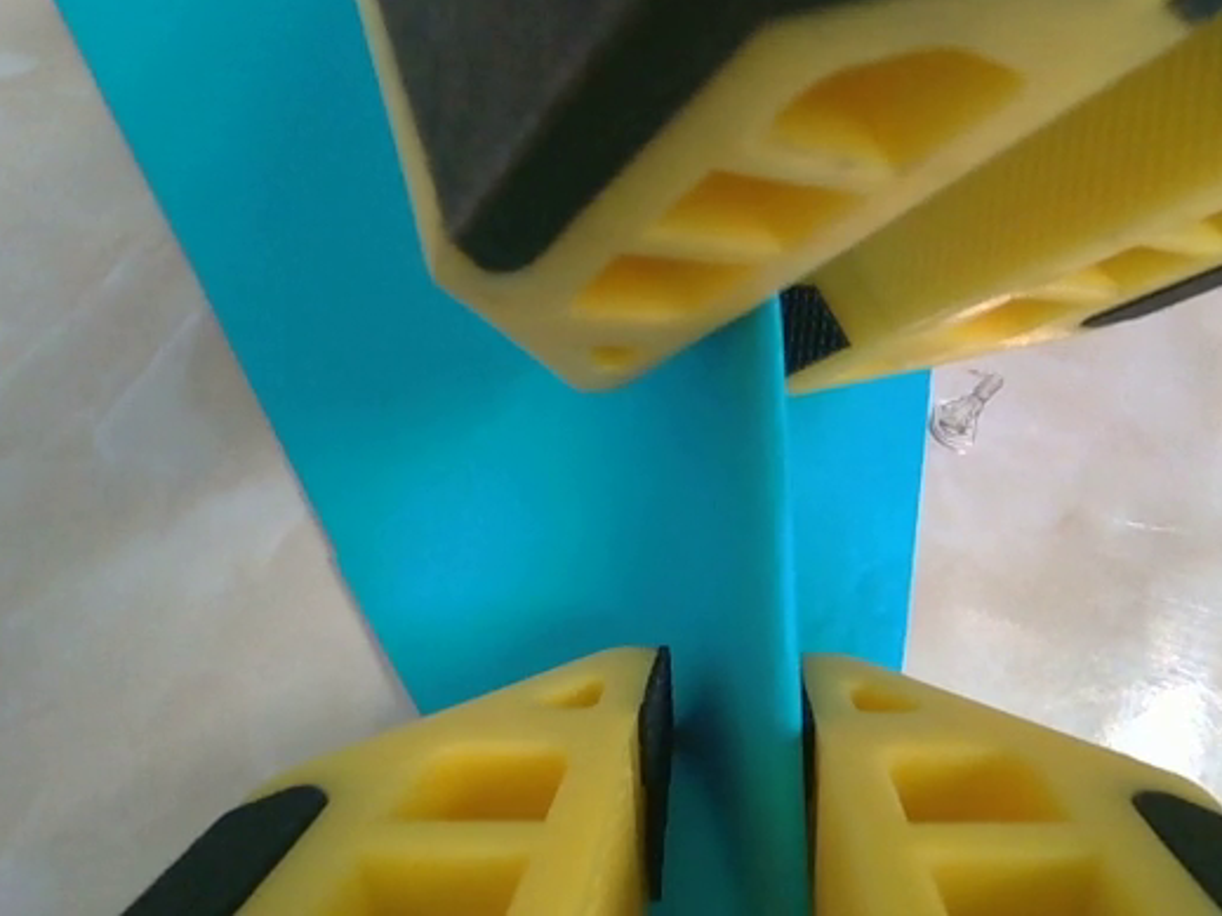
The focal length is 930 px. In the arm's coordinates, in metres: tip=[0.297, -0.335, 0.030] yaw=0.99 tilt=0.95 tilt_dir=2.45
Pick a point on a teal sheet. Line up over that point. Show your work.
Teal sheet: at (519, 526)
Where the gripper would land: (725, 700)
Offset right in the picture ≈ -0.024 m
Offset up in the picture ≈ 0.022 m
Picture right, in the arm's axes = (cos(yaw), sin(yaw)) = (cos(0.99), sin(0.99)) = (0.549, 0.836)
Picture up, in the arm's axes = (-sin(yaw), cos(yaw)) = (-0.836, 0.549)
Move = offset right × picture right + offset up × picture up = -0.024 × (0.549, 0.836) + 0.022 × (-0.836, 0.549) = (-0.032, -0.008) m
New position = tip + move = (0.297, -0.335) + (-0.032, -0.008) = (0.265, -0.343) m
Length of the move = √((-0.032)² + (-0.008)²) = 0.033 m
Already lined up (within 0.02 m)? 0.033 ≥ 0.02, so no
